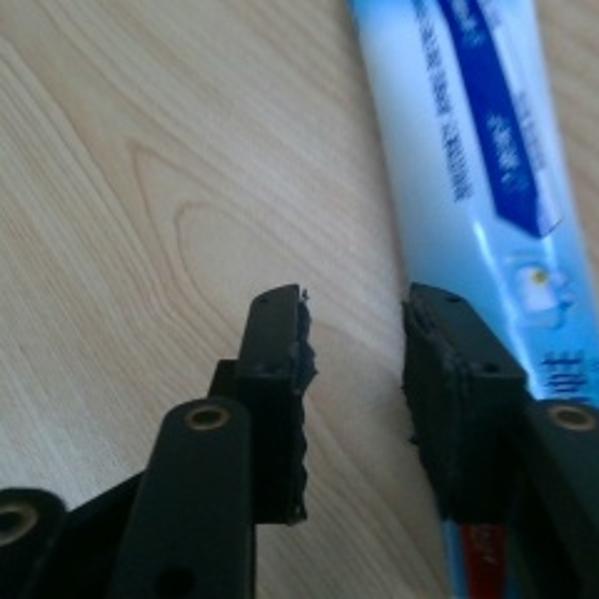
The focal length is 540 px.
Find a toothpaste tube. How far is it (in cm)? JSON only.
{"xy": [455, 61], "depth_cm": 13.3}
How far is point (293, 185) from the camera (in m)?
0.158
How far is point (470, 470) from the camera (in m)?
0.076
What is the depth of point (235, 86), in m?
0.174
